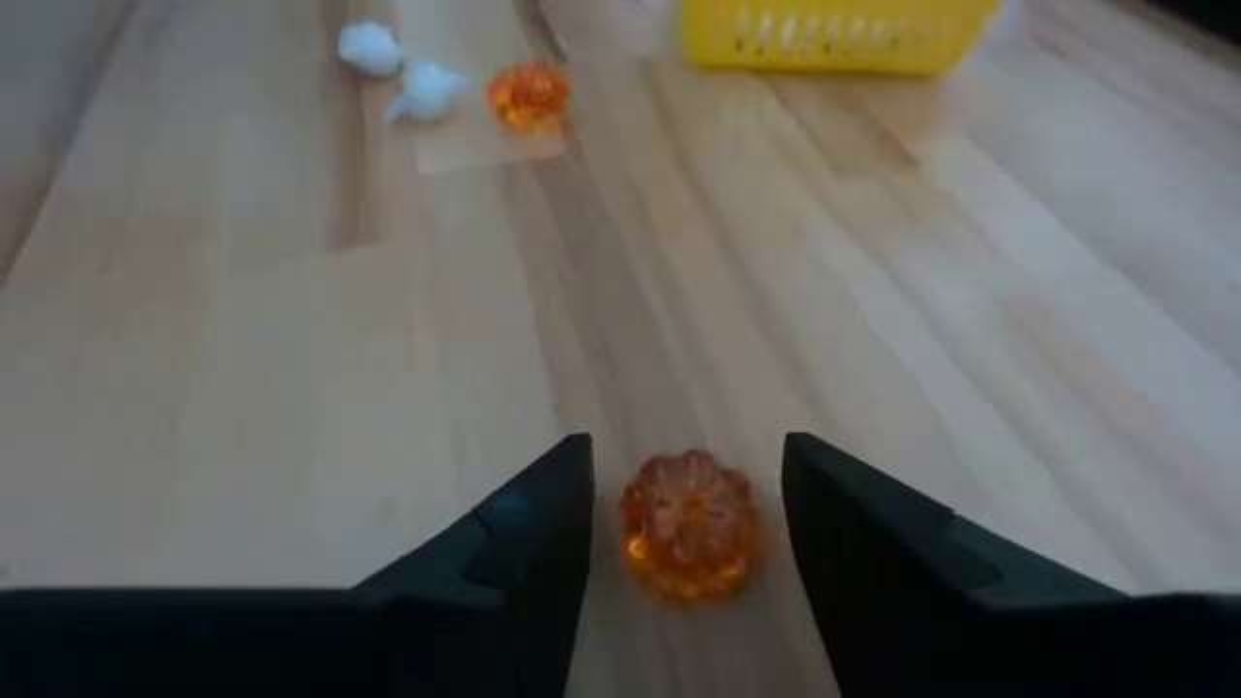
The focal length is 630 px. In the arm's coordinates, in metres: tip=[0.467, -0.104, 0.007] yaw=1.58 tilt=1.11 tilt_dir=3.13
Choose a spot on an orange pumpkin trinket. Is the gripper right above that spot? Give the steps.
Orange pumpkin trinket: at (687, 503)
Going straight down, the gripper lands at: (686, 466)
Error right in the image ≈ 0.000 m
Error up in the image ≈ -0.007 m
Image right, in the arm's axes = (cos(yaw), sin(yaw)) = (cos(1.58), sin(1.58)) = (-0.009, 1.000)
Image up, in the arm's axes = (-sin(yaw), cos(yaw)) = (-1.000, -0.009)
Move = error right × image right + error up × image up = 0.000 × (-0.009, 1.000) + (-0.007) × (-1.000, -0.009) = (0.007, 0.000) m
Target = tip + move = (0.467, -0.104) + (0.007, 0.000) = (0.474, -0.104) m
Length of the move = √(0.007² + 0.000²) = 0.007 m
Lined up (within 0.02 m)? 0.007 < 0.02, so yes
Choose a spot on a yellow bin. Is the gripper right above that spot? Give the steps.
Yellow bin: at (906, 37)
Going straight down, the gripper lands at: (686, 466)
Error right in the image ≈ 0.075 m
Error up in the image ≈ 0.142 m
Image right, in the arm's axes = (cos(yaw), sin(yaw)) = (cos(1.58), sin(1.58)) = (-0.009, 1.000)
Image up, in the arm's axes = (-sin(yaw), cos(yaw)) = (-1.000, -0.009)
Move = error right × image right + error up × image up = 0.075 × (-0.009, 1.000) + 0.142 × (-1.000, -0.009) = (-0.143, 0.074) m
Target = tip + move = (0.467, -0.104) + (-0.143, 0.074) = (0.324, -0.030) m
Length of the move = √((-0.143)² + 0.074²) = 0.161 m
Lined up (within 0.02 m)? 0.161 ≥ 0.02, so no
